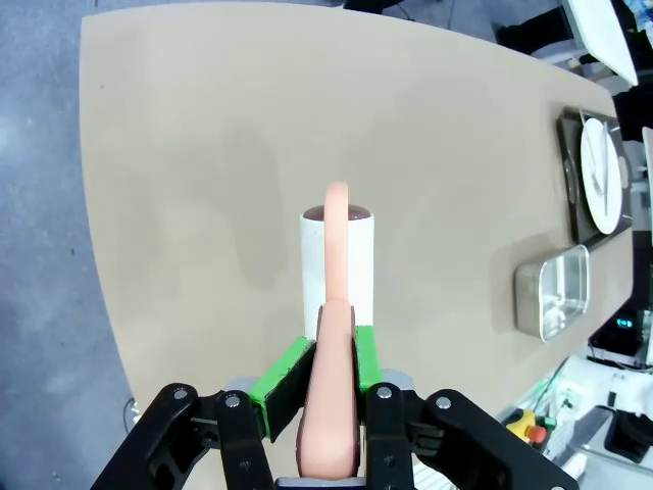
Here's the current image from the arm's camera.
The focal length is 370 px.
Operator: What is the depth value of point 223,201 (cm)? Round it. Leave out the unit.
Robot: 32
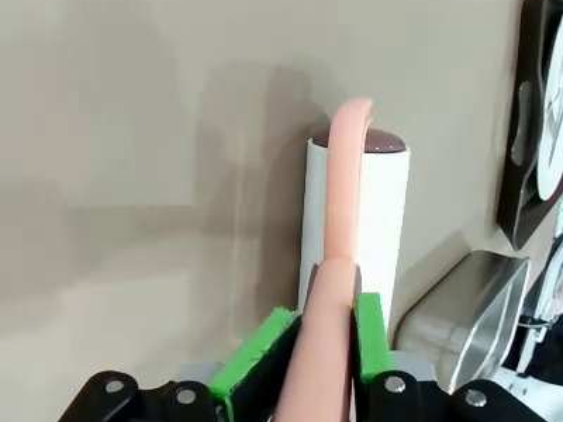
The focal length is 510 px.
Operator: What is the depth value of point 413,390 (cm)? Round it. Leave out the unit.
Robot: 10
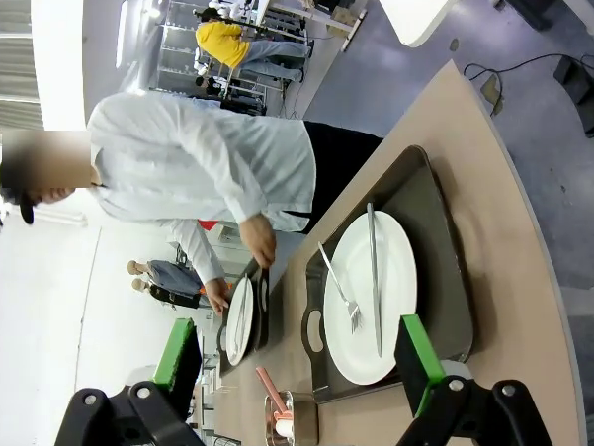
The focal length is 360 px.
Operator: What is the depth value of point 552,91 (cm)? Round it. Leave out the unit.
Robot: 105
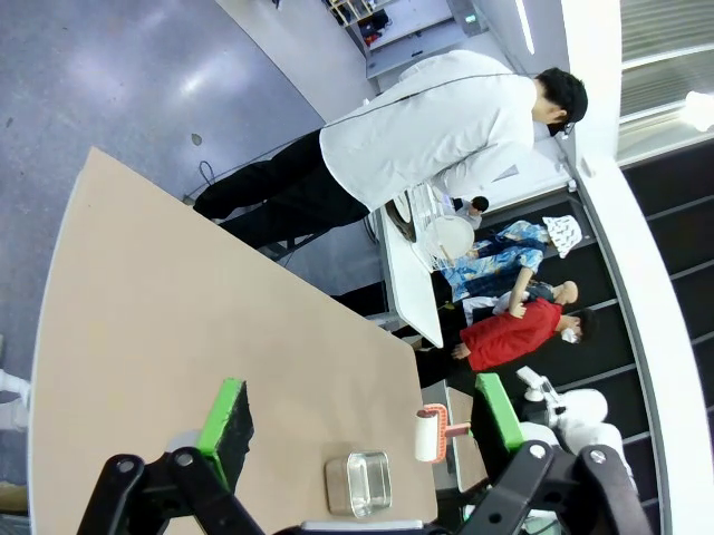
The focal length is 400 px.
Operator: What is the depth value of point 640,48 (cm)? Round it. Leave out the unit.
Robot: 262
